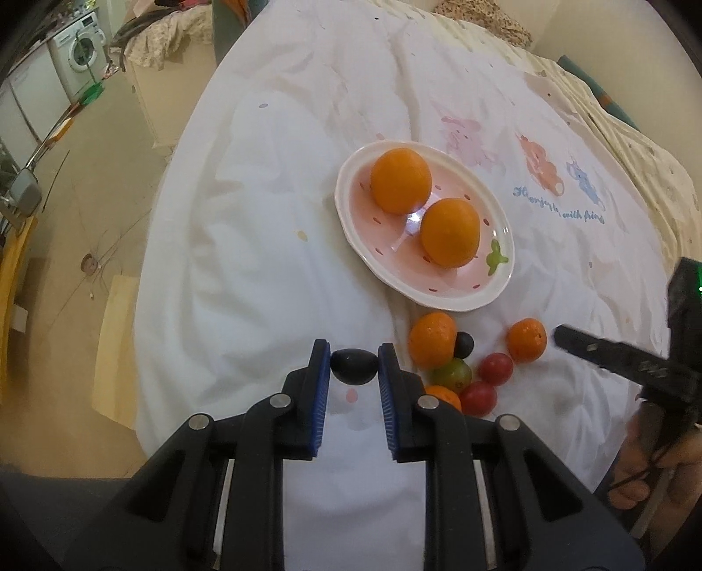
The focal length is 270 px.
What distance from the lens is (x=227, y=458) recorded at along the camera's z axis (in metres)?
0.063

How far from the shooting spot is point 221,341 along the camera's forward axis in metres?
0.167

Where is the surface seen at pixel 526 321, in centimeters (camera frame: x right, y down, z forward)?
(16.8, 3.8, 22.1)

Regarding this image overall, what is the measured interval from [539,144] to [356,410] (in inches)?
22.33

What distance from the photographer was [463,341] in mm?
209

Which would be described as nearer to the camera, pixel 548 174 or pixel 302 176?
pixel 302 176

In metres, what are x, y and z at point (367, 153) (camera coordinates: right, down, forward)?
(0.015, -0.132, 0.256)

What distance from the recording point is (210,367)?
160mm

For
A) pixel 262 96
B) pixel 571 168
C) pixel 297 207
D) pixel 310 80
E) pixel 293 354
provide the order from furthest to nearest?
pixel 571 168 → pixel 310 80 → pixel 262 96 → pixel 297 207 → pixel 293 354

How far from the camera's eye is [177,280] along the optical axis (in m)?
0.200

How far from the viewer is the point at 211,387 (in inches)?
6.09

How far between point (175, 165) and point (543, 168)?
1.835 ft

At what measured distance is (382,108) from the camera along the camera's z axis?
316 mm

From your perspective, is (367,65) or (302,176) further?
(367,65)

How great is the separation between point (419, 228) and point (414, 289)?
8.2cm

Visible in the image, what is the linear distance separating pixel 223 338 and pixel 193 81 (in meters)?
0.725

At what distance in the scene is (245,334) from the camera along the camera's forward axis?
0.172 meters
